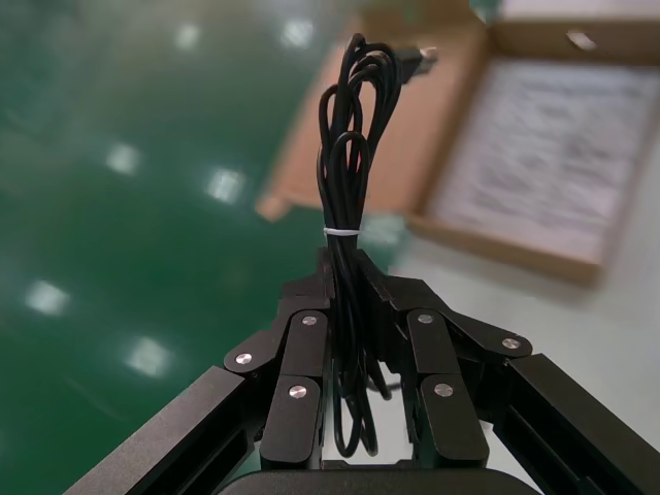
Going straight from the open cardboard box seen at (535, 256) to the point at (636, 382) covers 124 mm.
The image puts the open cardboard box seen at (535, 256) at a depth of 401 mm.
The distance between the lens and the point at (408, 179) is 452 mm.
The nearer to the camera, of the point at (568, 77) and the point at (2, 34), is the point at (568, 77).
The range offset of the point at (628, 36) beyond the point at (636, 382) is 63 mm.
